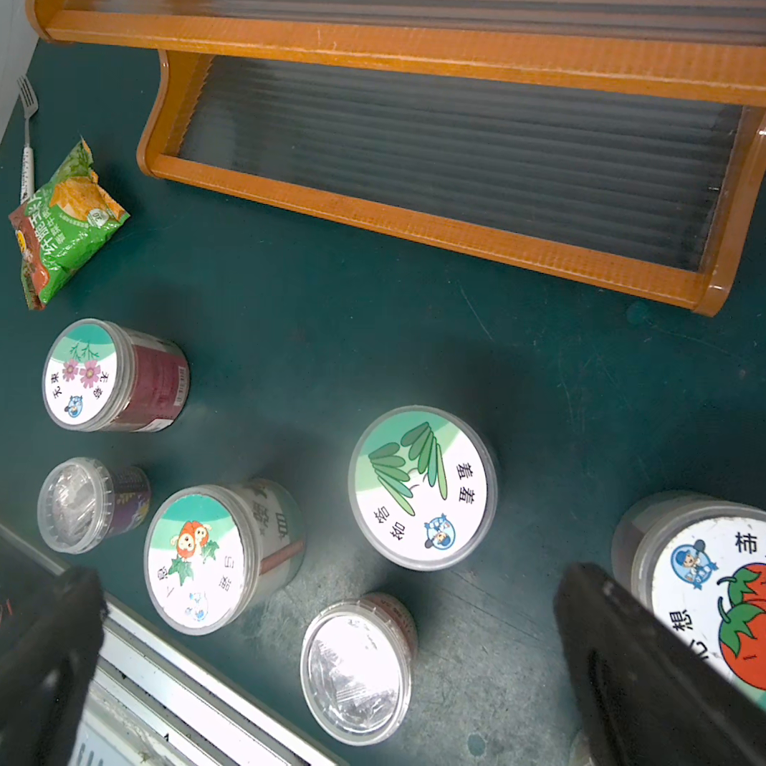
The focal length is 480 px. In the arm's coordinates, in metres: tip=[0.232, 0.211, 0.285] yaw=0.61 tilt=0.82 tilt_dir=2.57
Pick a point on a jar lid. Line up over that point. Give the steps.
Jar lid: at (423, 477)
Where the gripper would land: (454, 519)
Gap right in the picture ≈ -0.016 m
Gap up in the picture ≈ 0.019 m
Picture right, in the arm's axes = (cos(yaw), sin(yaw)) = (cos(0.61), sin(0.61)) = (0.820, 0.573)
Picture up, in the arm's axes = (-sin(yaw), cos(yaw)) = (-0.573, 0.820)
Move = gap right · picture right + gap up · picture up = -0.016 · (0.820, 0.573) + 0.019 · (-0.573, 0.820) = (-0.024, 0.006) m
Goal = tip + move = (0.232, 0.211) + (-0.024, 0.006) = (0.208, 0.217) m
Distance to move = √((-0.024)² + 0.006²) = 0.025 m
Lined up before the move (within 0.02 m)? 0.025 ≥ 0.02, so no
